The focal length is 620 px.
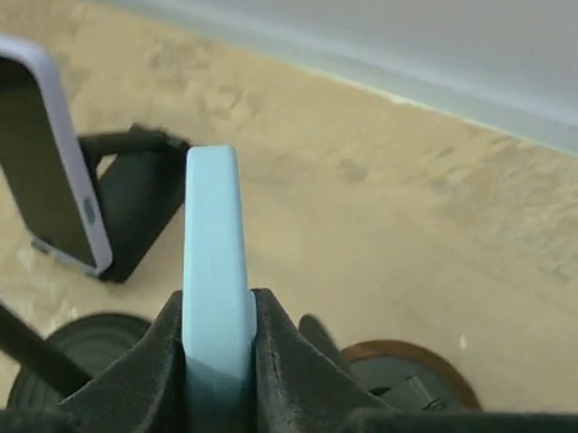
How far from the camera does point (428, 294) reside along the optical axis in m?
0.357

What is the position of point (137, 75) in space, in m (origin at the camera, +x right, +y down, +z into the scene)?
(-0.130, -0.121, 0.519)

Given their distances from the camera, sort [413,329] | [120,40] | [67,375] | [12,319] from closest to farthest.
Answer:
[12,319], [67,375], [413,329], [120,40]

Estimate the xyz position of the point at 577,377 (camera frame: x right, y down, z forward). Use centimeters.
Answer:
(14.3, 8.1, 31.7)

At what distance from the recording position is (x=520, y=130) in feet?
1.382

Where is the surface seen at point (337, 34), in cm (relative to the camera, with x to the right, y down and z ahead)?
(3.6, -14.1, 48.8)

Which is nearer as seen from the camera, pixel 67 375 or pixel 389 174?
pixel 67 375

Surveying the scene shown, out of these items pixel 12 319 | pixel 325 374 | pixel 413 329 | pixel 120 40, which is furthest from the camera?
pixel 120 40

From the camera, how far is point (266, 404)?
0.080 m

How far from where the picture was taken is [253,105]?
1.548ft

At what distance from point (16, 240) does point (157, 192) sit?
0.114m

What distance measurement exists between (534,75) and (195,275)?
0.360m

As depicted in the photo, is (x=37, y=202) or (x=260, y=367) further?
(x=37, y=202)

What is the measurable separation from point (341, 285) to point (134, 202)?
0.159 m

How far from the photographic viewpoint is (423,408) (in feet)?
1.002

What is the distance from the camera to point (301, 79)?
18.82 inches

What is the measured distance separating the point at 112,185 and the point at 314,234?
6.10 inches

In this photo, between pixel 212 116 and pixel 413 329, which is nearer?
pixel 413 329

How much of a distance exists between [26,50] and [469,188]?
26.8 centimetres

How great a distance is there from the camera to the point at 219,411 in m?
0.104

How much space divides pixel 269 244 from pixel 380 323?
0.291 feet

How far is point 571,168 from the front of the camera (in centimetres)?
38.9

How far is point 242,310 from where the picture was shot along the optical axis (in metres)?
0.110
